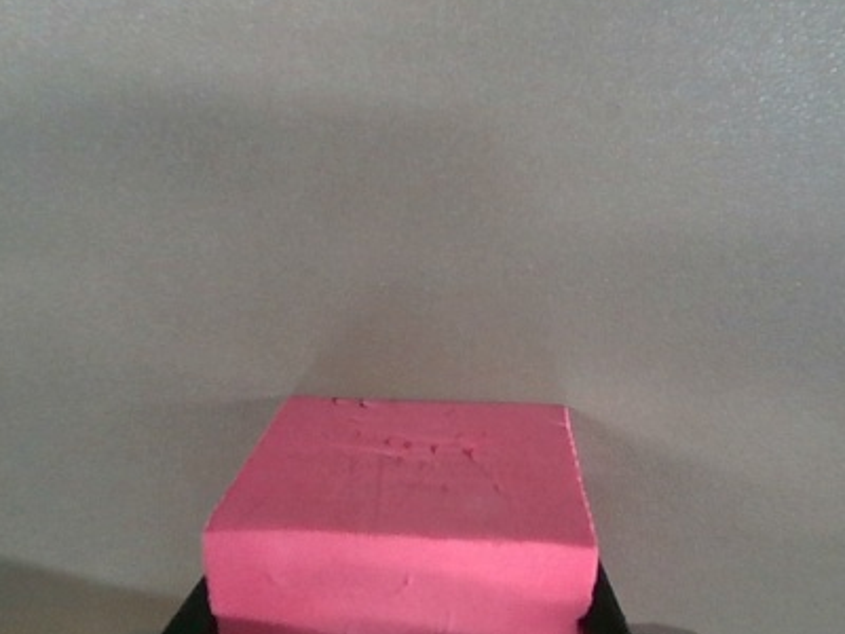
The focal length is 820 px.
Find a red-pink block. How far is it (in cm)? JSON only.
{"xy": [402, 550], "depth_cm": 12.1}
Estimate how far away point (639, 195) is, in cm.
16.5
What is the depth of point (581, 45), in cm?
15.9
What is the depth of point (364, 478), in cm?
13.9
